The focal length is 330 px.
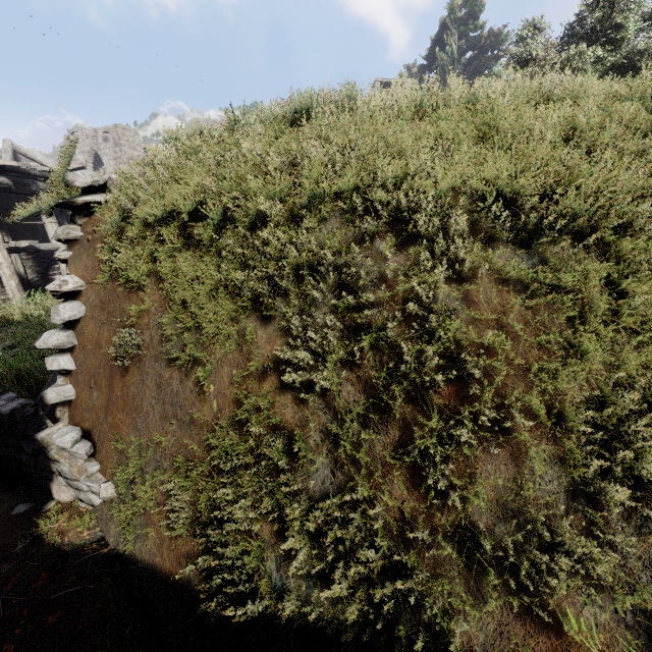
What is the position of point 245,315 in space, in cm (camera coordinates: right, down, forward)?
(-55, -7, 222)

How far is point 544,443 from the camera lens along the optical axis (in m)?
1.53

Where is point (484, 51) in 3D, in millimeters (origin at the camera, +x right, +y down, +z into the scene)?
(13751, -23831, 28297)

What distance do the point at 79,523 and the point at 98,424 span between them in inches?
32.7

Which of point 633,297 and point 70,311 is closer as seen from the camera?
point 633,297

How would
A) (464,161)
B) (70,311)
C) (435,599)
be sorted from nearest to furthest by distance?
(435,599) → (464,161) → (70,311)

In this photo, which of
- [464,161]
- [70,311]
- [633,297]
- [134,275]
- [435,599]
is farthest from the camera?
[70,311]

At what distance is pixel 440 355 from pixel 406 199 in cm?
95

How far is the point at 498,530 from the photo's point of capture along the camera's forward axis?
146cm

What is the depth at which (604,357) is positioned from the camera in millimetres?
1557

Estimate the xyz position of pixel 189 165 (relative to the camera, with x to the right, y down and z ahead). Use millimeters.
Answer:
(-1152, -1359, 2762)

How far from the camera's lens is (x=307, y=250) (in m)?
2.16

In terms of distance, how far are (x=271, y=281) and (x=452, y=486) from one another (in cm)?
158

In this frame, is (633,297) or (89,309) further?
(89,309)

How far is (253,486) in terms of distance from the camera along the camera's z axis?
176 centimetres

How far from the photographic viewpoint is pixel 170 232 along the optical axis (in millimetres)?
2641

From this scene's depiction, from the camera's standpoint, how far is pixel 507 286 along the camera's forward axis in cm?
179

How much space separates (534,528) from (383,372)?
95 centimetres

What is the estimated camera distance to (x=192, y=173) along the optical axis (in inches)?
104

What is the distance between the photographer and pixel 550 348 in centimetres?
164

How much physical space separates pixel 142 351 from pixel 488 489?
261 centimetres

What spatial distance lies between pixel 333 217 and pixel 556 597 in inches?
86.6

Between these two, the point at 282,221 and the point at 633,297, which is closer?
the point at 633,297
